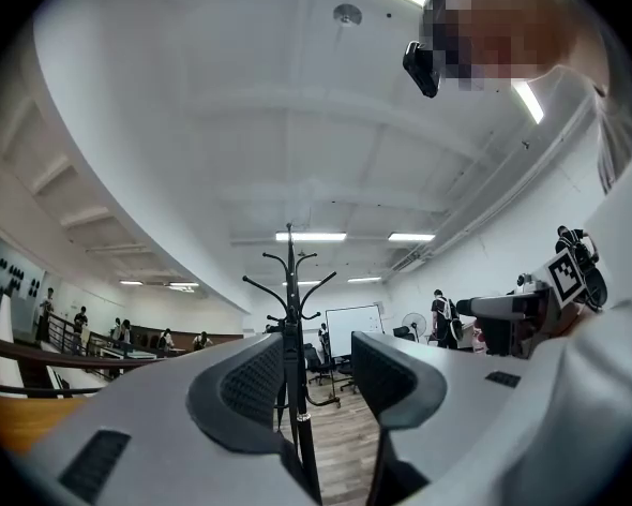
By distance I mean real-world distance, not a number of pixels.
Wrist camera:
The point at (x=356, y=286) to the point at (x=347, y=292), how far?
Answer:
16.3 in.
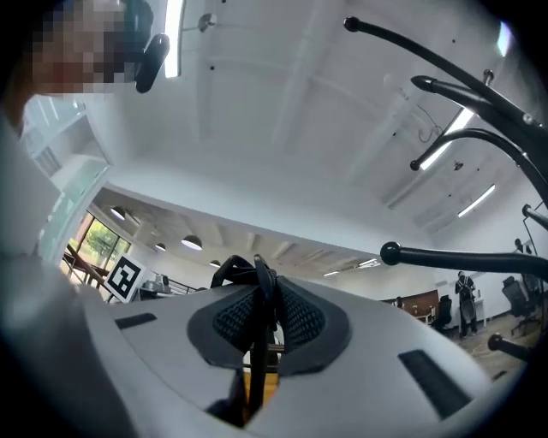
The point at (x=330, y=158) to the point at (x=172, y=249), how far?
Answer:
282.0 in.
